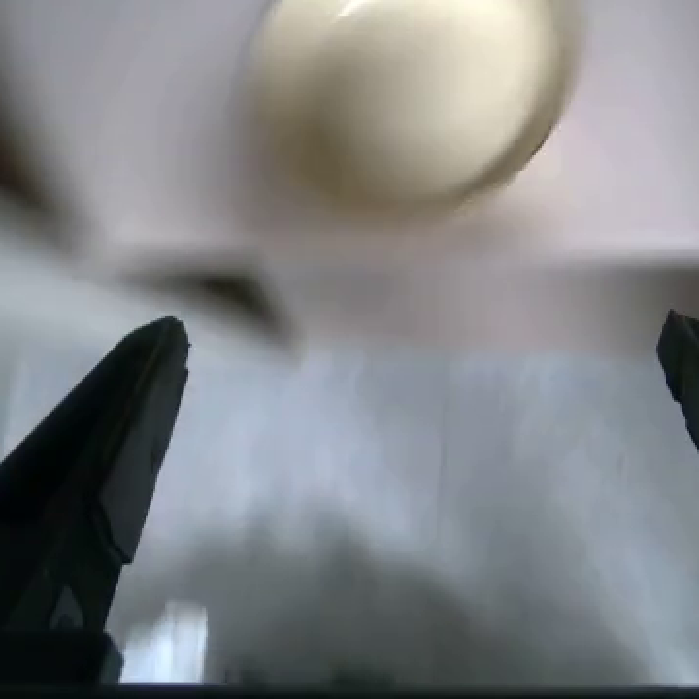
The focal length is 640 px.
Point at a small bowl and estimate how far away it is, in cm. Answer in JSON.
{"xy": [410, 88], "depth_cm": 29.3}
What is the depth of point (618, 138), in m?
0.27
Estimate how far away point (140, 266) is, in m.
0.32
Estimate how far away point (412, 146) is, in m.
0.29
